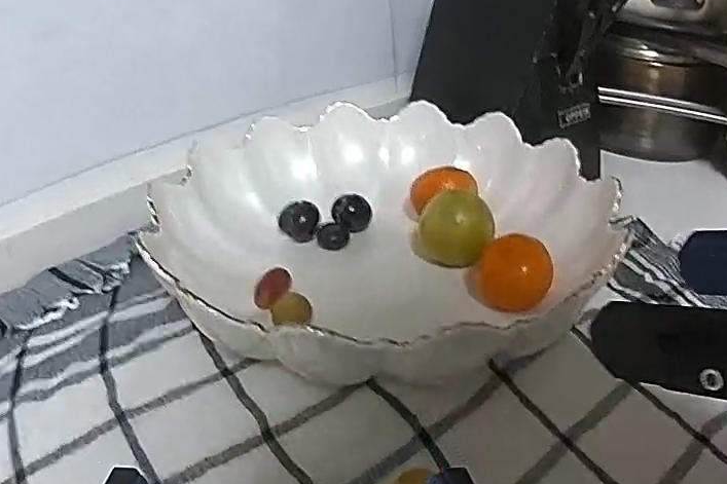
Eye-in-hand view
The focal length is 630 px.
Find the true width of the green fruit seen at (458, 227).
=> around 48 mm
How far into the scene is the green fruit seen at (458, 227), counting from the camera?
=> around 371 mm
